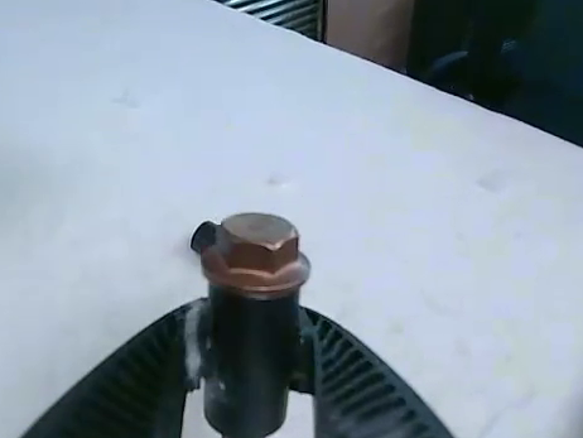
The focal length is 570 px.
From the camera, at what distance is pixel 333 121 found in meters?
0.420

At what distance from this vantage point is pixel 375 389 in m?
0.102

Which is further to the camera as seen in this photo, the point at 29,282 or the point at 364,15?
the point at 364,15

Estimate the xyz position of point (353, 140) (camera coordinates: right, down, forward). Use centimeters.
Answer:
(4.4, -5.5, 40.2)

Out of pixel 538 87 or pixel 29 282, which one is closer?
pixel 29 282

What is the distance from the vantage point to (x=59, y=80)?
0.412 m

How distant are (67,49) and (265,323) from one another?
40.8cm

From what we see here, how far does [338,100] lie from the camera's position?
0.447 m

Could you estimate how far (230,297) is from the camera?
0.377 feet

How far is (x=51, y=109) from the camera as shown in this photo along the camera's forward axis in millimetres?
378

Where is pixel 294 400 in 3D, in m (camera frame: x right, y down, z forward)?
(0.001, 0.075, 0.233)

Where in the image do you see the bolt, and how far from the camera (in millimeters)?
[255,253], 113 millimeters

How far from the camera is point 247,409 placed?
0.409 ft

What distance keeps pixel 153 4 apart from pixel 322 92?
21.3 centimetres

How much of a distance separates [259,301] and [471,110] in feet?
1.299

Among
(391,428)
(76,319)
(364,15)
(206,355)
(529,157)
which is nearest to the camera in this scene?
(391,428)

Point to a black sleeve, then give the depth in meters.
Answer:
[247, 357], 0.120 meters

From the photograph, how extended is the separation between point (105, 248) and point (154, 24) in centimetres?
29.9

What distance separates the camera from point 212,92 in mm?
430
